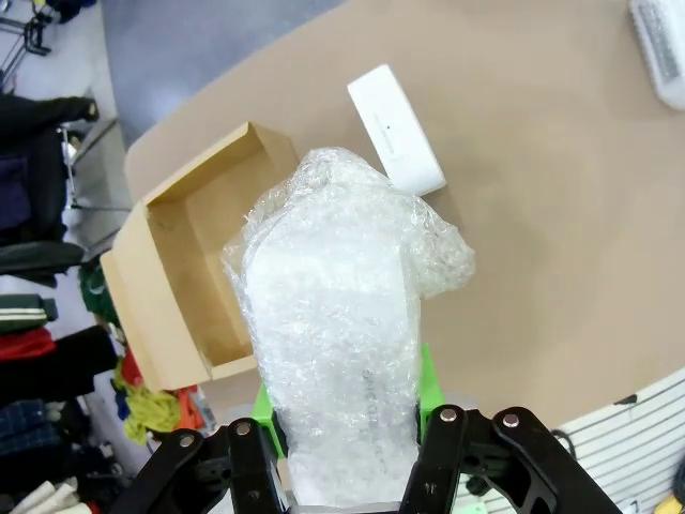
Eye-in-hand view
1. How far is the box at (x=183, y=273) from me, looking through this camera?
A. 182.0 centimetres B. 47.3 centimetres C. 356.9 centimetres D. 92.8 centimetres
B
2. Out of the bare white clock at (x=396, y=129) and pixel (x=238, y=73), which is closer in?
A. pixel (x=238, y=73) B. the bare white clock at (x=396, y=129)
B
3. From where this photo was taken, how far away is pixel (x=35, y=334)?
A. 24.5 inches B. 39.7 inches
B
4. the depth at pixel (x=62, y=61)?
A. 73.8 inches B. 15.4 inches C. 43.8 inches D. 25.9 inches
A
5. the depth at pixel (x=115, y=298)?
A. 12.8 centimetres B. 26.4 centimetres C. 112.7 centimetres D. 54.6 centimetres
D
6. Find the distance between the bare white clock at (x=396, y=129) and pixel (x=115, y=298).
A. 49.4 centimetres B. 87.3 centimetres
A
